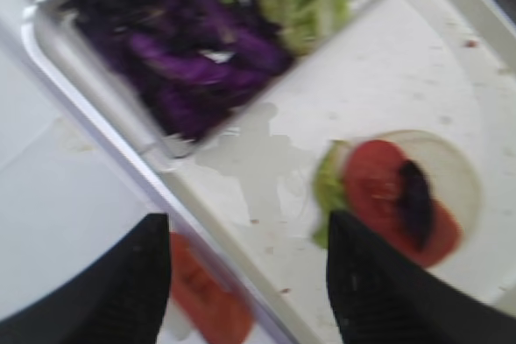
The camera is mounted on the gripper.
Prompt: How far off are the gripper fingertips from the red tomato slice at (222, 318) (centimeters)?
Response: 18.7 cm from the fingertips.

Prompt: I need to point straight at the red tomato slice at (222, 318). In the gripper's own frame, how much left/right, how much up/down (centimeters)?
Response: It's 1.5 cm left and 14.1 cm down.

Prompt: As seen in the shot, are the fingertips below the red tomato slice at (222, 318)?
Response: No.

